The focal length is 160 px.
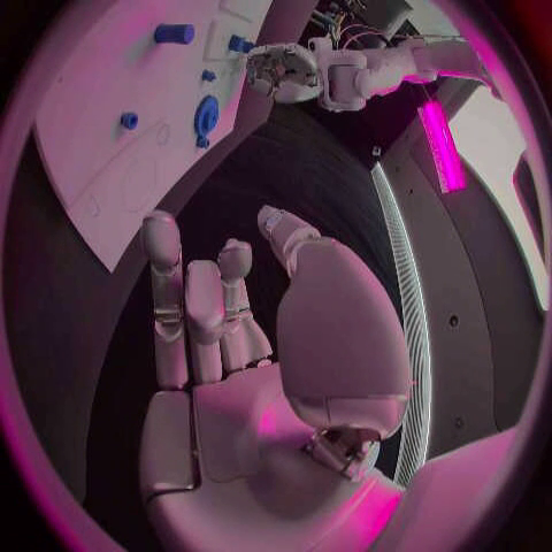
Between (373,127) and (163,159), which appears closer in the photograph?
(163,159)

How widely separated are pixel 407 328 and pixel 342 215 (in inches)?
41.44

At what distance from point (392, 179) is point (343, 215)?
1.318 meters

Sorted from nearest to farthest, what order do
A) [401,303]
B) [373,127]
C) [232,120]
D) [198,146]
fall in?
[198,146] < [232,120] < [401,303] < [373,127]

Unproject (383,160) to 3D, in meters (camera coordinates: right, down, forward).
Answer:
(1.857, -1.541, 1.901)

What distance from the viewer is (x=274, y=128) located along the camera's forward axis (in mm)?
1418

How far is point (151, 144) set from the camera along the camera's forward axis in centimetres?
13.5

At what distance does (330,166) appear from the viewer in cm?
153.8

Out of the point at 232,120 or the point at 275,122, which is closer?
the point at 232,120

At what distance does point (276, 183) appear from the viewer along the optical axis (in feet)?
3.658

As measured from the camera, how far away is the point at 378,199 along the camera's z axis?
5.967 feet

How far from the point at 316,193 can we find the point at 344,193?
42.8 centimetres

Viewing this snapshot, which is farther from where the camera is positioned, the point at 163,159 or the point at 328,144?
the point at 328,144

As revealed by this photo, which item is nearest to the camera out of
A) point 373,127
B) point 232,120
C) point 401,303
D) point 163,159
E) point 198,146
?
point 163,159

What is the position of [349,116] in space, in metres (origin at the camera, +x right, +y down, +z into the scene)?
(1.210, -1.998, 1.751)

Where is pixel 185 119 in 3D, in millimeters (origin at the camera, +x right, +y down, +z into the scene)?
(-133, -195, 171)

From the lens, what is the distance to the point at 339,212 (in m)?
1.289

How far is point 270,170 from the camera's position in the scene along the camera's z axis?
3.750 feet

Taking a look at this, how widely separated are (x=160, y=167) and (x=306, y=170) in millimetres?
1412

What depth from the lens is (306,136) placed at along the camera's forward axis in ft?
5.278

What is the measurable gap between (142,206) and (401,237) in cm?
208.0

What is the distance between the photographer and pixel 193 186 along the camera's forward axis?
12.90 inches

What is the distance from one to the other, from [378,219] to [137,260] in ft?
7.059
